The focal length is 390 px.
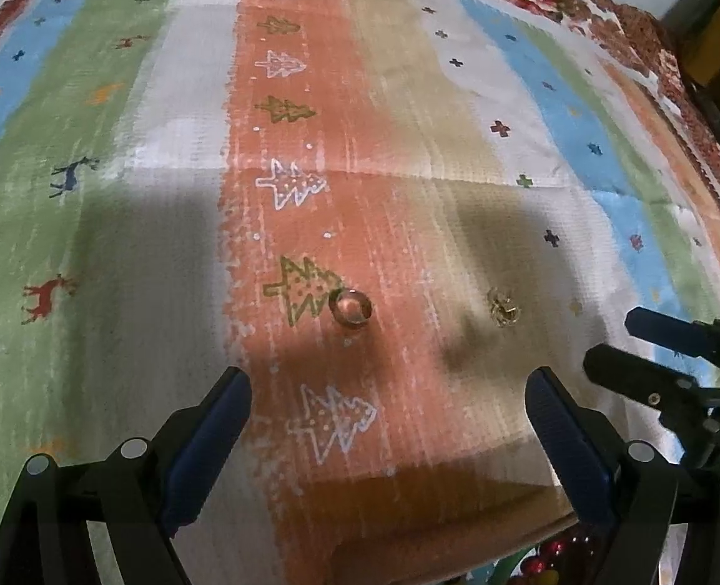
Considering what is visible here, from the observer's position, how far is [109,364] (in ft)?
0.499

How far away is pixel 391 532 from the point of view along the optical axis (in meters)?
0.158

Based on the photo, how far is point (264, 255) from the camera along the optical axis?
201mm

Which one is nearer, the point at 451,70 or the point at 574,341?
the point at 574,341

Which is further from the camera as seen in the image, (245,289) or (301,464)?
(245,289)

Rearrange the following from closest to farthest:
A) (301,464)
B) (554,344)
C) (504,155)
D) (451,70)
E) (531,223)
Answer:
(301,464) → (554,344) → (531,223) → (504,155) → (451,70)

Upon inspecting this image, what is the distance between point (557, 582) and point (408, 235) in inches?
9.36

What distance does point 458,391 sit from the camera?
0.200 metres

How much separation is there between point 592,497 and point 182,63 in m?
0.346

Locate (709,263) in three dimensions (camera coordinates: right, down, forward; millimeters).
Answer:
(491, -32, 373)

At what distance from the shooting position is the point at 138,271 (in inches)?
6.89

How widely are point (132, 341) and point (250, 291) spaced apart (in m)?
0.066

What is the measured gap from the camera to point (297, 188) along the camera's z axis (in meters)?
0.225

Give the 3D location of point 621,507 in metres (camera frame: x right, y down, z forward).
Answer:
(0.051, 0.044, 0.054)

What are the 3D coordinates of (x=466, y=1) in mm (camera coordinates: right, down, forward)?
(158, -452, 455)

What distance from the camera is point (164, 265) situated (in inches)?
7.14

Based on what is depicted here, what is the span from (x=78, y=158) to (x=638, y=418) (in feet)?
1.389

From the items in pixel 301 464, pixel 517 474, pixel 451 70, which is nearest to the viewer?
pixel 301 464

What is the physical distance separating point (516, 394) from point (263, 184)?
19.6cm

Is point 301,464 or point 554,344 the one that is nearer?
point 301,464

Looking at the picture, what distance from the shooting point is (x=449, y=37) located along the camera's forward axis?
1.232 feet

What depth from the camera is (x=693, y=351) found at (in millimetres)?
157

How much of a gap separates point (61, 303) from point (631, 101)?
845 millimetres
